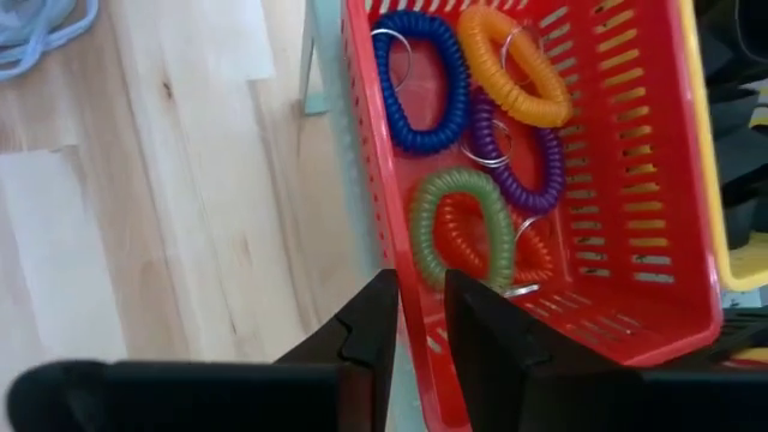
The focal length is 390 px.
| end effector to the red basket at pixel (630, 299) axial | 39 mm |
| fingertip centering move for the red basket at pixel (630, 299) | right 89 mm; down 30 mm |
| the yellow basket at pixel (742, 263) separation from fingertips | 130 mm |
